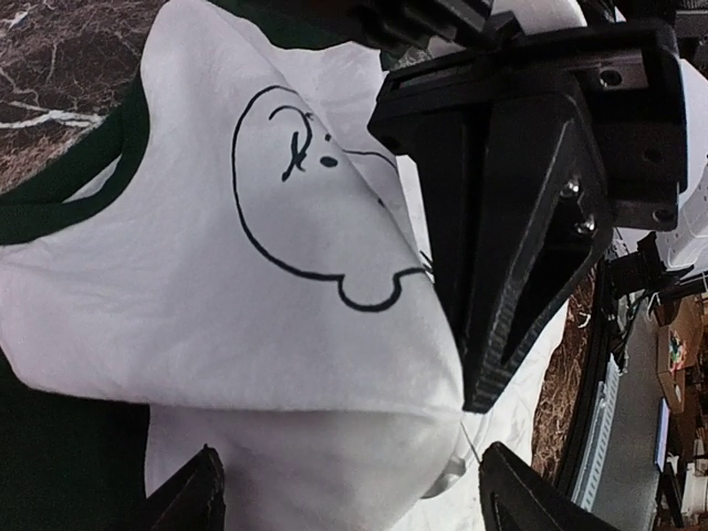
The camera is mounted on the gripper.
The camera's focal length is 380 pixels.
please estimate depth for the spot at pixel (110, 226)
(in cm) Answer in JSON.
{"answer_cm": 16.2}
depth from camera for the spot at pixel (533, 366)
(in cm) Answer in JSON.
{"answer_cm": 32.5}
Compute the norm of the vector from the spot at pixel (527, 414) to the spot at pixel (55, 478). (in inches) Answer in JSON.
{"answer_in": 13.9}
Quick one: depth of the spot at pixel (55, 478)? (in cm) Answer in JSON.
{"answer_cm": 12.1}
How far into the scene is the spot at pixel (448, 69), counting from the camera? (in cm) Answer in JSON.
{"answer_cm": 10.7}
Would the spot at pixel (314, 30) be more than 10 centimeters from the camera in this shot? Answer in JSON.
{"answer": true}
